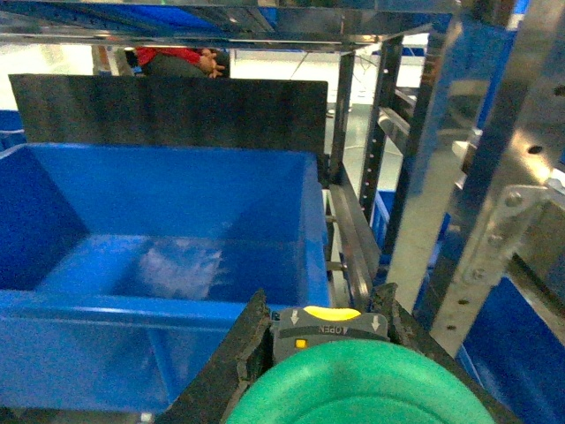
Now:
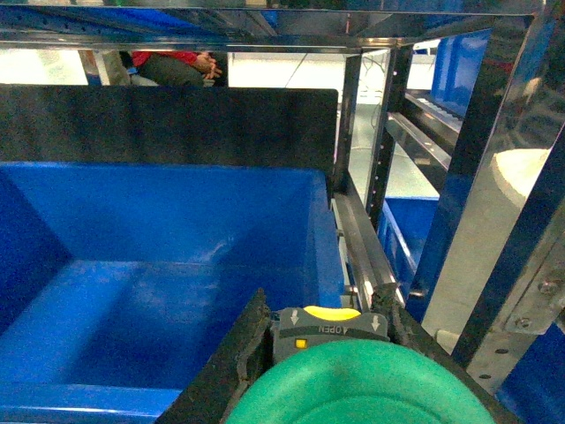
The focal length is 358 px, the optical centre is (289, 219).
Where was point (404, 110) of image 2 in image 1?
[394, 106]
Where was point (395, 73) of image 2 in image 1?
[386, 71]
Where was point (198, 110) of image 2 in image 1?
[204, 98]
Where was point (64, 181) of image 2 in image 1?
[85, 161]
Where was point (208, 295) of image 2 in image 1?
[211, 264]
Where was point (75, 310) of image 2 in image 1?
[93, 275]
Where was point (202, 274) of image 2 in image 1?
[206, 247]
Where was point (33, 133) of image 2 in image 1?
[58, 118]
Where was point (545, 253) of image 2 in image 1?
[490, 210]
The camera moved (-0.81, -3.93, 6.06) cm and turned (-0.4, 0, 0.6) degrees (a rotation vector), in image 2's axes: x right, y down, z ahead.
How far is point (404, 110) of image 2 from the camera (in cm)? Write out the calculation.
In image 1: (394, 106)
Lens distortion: small
Corrected for the turn = (394, 106) rotated by (0.4, 0, -0.6) degrees = (393, 102)
Disparity in x = 393 − 404 = -11 px
Pixels from centre = 393 − 289 = 104 px
Depth = (focal length × move right − pixels from centre × move ahead) ÷ disparity = (358 × (-0.81) − 104 × 6.06) ÷ (-11) = (-289.98 − 630.24) ÷ (-11) = -920.22 ÷ (-11) = 83.7 cm
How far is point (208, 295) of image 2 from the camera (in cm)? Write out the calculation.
In image 1: (211, 264)
Lens distortion: small
Corrected for the turn = (211, 264) rotated by (0.4, 0, -0.6) degrees = (212, 262)
Disparity in y = 262 − 295 = -33 px
Pixels from centre = 262 − 219 = 43 px
Depth = (focal length × move down − pixels from centre × move ahead) ÷ disparity = (358 × (-3.93) − 43 × 6.06) ÷ (-33) = (-1406.94 − 260.58) ÷ (-33) = -1667.52 ÷ (-33) = 50.5 cm
